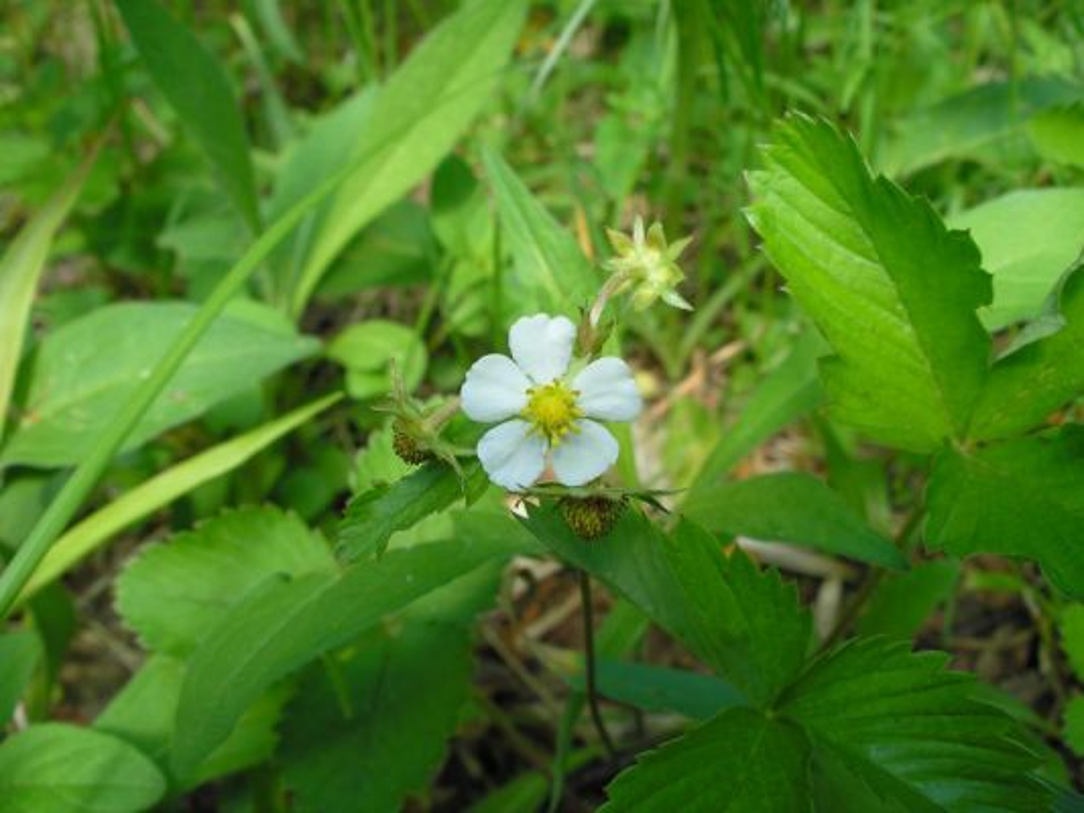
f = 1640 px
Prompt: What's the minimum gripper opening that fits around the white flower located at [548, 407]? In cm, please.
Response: 1.6 cm

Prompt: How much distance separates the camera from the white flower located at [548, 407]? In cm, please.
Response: 15.4 cm

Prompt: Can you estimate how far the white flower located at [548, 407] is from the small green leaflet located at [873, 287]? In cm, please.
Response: 3.5 cm

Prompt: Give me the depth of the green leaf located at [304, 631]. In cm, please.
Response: 16.3 cm

